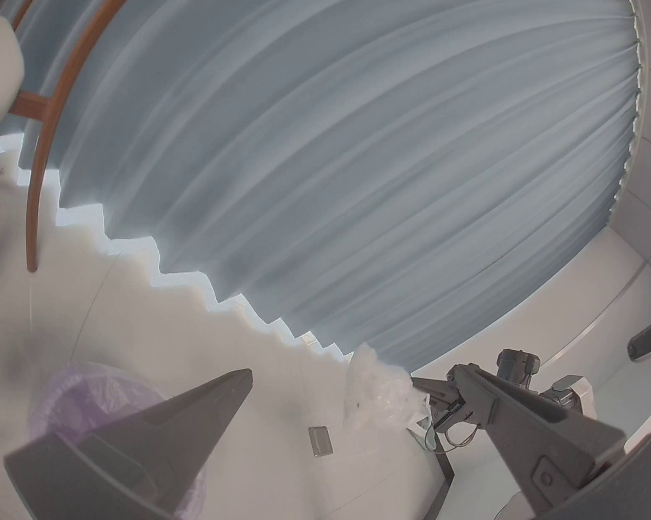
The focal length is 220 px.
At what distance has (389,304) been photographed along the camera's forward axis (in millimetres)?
1039

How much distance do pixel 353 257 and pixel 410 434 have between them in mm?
1569

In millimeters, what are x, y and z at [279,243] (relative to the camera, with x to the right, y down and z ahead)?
(-140, -50, 657)

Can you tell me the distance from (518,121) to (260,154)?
0.88 m

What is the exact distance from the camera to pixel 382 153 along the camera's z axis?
558 millimetres

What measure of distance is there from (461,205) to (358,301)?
1.849 ft

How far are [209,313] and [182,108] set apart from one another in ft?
2.03

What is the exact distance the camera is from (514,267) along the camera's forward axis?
104.9 cm

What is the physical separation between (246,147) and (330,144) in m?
0.21

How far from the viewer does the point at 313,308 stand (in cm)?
94.2

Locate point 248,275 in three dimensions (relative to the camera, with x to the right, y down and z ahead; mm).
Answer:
(-249, 48, 696)

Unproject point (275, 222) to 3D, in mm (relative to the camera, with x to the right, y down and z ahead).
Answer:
(-152, -114, 659)

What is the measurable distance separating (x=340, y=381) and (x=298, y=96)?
1242mm

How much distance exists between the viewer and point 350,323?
3.538 feet

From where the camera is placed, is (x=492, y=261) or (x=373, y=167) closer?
(x=373, y=167)

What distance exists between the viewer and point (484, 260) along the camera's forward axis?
95.8 cm

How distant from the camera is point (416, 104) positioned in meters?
0.49

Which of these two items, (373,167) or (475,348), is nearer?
(373,167)

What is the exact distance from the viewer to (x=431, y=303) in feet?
3.60

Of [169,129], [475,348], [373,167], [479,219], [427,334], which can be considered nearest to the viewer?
[169,129]

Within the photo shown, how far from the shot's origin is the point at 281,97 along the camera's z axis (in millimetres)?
451

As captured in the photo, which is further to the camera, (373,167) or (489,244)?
(489,244)

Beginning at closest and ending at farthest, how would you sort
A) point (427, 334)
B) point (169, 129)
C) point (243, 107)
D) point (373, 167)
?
point (169, 129)
point (243, 107)
point (373, 167)
point (427, 334)
